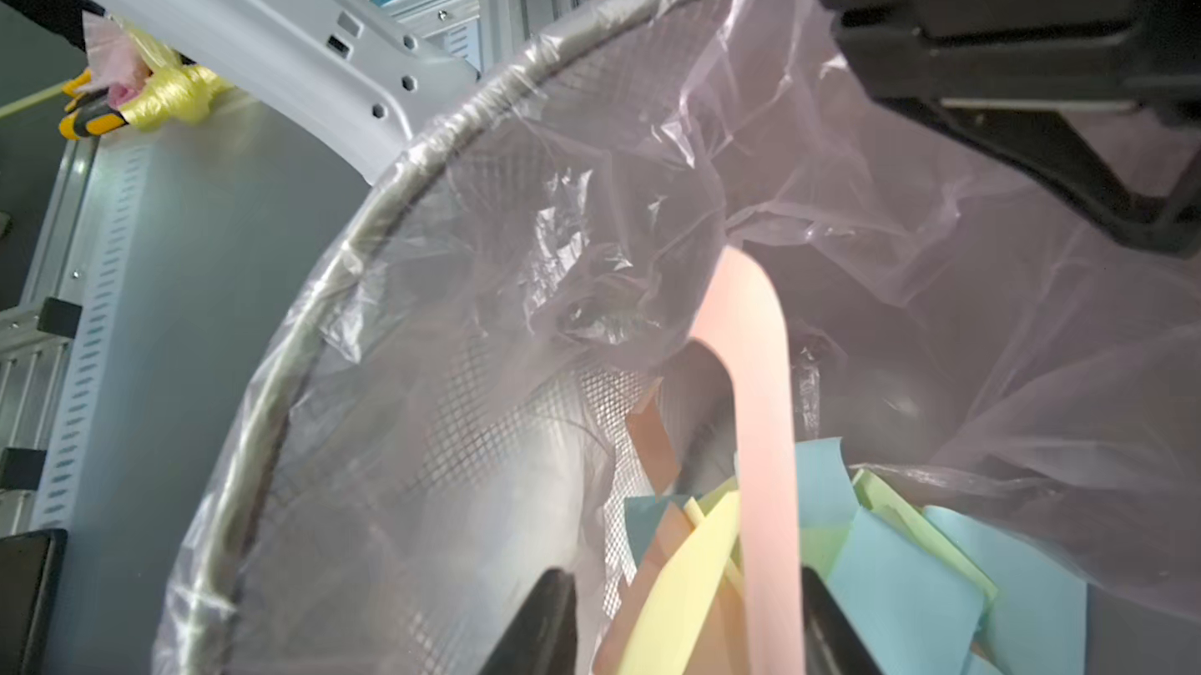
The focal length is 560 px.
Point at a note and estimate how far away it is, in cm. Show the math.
Pixel: (1036, 632)
Edges: (985, 635), (1087, 587)
Apparent size = sqrt((1087 - 985)^2 + (635 - 587)^2) = 113 px
True size: about 4.4 cm
Distance = focal length * true size / apparent size = 560 * 4.4 / 113 = 21.8 cm
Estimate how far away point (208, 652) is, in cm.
9.8
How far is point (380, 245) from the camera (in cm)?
11.5
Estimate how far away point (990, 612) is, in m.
0.208
